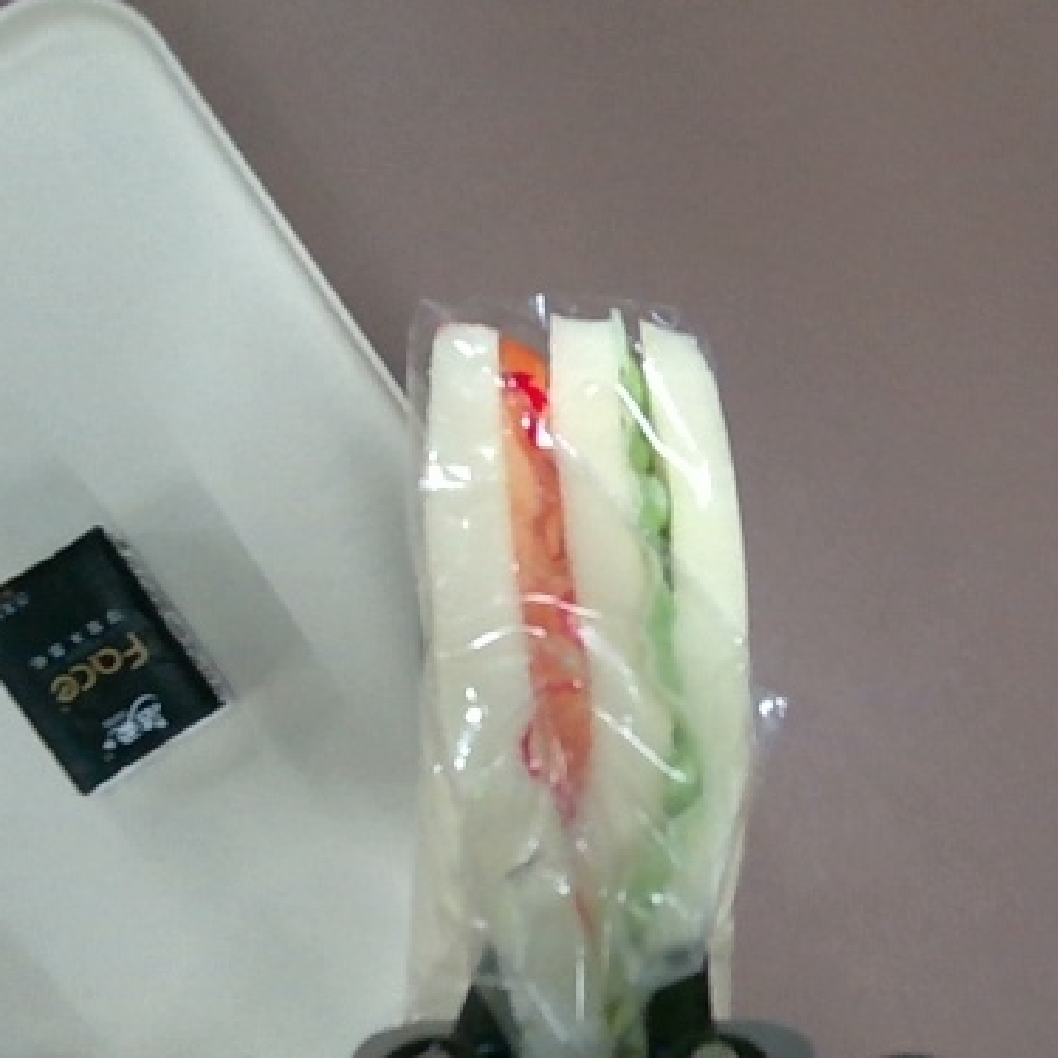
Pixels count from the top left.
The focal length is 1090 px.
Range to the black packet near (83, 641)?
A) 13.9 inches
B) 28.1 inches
A
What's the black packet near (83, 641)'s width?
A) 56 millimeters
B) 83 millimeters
A
